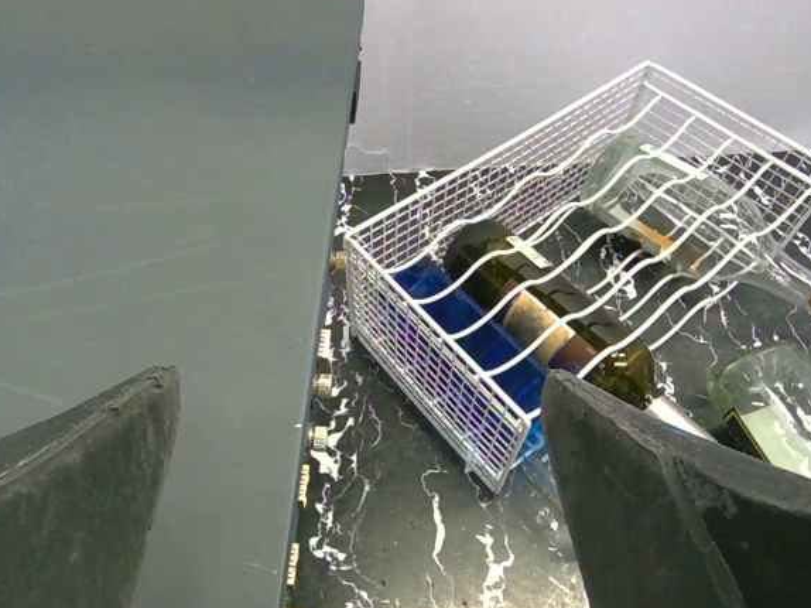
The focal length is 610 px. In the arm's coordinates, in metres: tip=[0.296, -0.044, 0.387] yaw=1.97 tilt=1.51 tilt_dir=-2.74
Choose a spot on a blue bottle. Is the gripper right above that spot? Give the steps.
Blue bottle: pixel (448, 304)
Going straight down, the gripper lands at: (364, 491)
Offset right in the picture ≈ 0.069 m
Offset up in the picture ≈ 0.248 m
Picture right, in the arm's axes = (cos(yaw), sin(yaw)) = (cos(1.97), sin(1.97)) = (-0.389, 0.921)
Picture up, in the arm's axes = (-sin(yaw), cos(yaw)) = (-0.921, -0.389)
Move = offset right × picture right + offset up × picture up = 0.069 × (-0.389, 0.921) + 0.248 × (-0.921, -0.389) = (-0.255, -0.033) m
Target = tip + move = (0.296, -0.044) + (-0.255, -0.033) = (0.041, -0.077) m
Distance to move = √((-0.255)² + (-0.033)²) = 0.257 m
Lined up (within 0.02 m)? 0.257 ≥ 0.02, so no
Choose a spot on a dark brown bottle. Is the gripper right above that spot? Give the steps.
Dark brown bottle: pixel (544, 311)
Going straight down, the gripper lands at: (364, 491)
Offset right in the picture ≈ 0.147 m
Offset up in the picture ≈ 0.230 m
Picture right, in the arm's axes = (cos(yaw), sin(yaw)) = (cos(1.97), sin(1.97)) = (-0.389, 0.921)
Picture up, in the arm's axes = (-sin(yaw), cos(yaw)) = (-0.921, -0.389)
Move = offset right × picture right + offset up × picture up = 0.147 × (-0.389, 0.921) + 0.230 × (-0.921, -0.389) = (-0.269, 0.046) m
Target = tip + move = (0.296, -0.044) + (-0.269, 0.046) = (0.027, 0.002) m
Distance to move = √((-0.269)² + 0.046²) = 0.273 m
Lined up (within 0.02 m)? 0.273 ≥ 0.02, so no
